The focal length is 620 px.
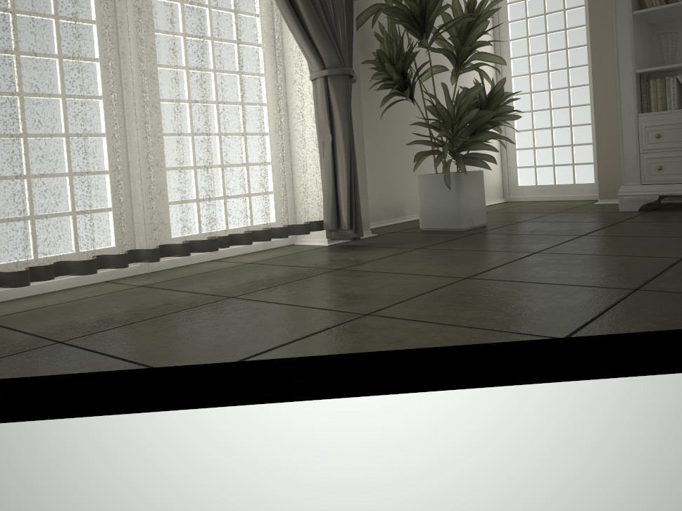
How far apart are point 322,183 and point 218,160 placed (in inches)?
26.5

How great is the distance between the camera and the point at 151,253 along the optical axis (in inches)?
102

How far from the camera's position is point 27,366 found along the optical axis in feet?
5.18

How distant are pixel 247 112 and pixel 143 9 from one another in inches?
26.9

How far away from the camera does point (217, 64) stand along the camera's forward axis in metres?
2.83

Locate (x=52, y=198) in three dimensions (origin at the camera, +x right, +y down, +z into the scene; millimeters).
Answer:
(-1094, -218, 2359)

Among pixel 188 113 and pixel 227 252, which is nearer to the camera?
pixel 188 113

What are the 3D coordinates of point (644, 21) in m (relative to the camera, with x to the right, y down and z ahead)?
(2.14, -1.64, 4.21)

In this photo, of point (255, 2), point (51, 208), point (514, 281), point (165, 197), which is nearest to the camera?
point (514, 281)

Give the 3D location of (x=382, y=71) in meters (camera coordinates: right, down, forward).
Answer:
(0.26, -1.16, 3.84)

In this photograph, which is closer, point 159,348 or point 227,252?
point 159,348

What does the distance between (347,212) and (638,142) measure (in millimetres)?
2245

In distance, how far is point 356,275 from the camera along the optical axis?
98.6 inches

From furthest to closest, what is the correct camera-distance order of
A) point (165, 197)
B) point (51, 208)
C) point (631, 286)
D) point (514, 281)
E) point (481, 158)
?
point (481, 158), point (165, 197), point (51, 208), point (514, 281), point (631, 286)

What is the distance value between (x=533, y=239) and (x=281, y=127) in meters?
1.40

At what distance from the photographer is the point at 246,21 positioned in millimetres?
2979

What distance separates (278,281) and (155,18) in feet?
4.17

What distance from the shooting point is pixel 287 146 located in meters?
3.24

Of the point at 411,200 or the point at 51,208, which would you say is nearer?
the point at 51,208

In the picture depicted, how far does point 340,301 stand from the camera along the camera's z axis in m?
2.05

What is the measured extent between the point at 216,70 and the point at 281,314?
1436mm

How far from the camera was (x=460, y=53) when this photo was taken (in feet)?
12.8

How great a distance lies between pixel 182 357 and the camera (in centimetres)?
155
